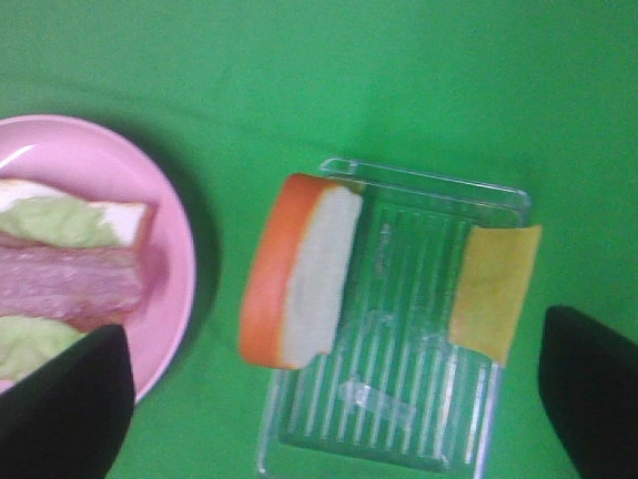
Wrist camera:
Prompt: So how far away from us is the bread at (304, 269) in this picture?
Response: ~10.3 in

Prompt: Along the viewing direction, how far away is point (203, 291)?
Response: ~15.2 in

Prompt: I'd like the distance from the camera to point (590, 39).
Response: ~15.4 in

